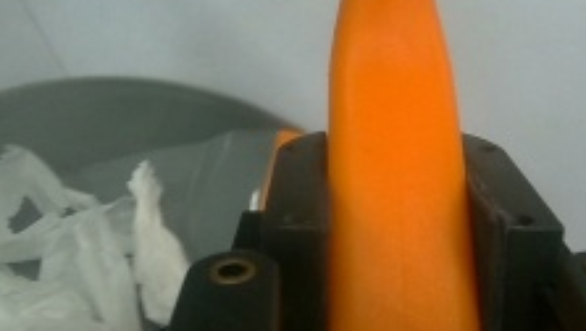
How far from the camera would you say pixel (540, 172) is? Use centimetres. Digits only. 18.0
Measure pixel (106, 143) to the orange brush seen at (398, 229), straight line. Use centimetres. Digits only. 14.2
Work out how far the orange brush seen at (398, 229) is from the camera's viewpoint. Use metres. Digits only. 0.084
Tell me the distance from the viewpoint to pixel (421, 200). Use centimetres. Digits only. 8.6
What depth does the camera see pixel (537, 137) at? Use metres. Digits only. 0.187
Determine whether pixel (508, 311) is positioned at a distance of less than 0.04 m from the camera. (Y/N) N
